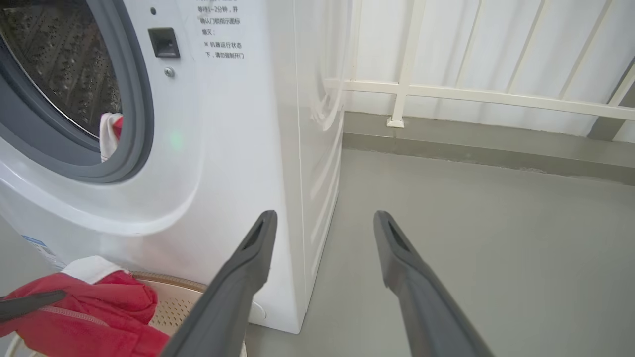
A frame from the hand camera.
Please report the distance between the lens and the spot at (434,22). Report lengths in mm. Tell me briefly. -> Looking through the camera, the spot at (434,22) is about 924 mm away.
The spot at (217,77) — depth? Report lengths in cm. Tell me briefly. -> Looking through the camera, the spot at (217,77) is about 17.8 cm away.
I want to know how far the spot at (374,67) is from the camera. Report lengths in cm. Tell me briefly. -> Along the camera's viewing axis, the spot at (374,67) is 104.1 cm out.
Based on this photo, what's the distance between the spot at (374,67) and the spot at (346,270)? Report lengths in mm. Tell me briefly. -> The 3D distance between the spot at (374,67) and the spot at (346,270) comes to 889 mm.
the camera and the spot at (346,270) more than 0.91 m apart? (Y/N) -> N
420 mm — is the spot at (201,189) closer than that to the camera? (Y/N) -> Y
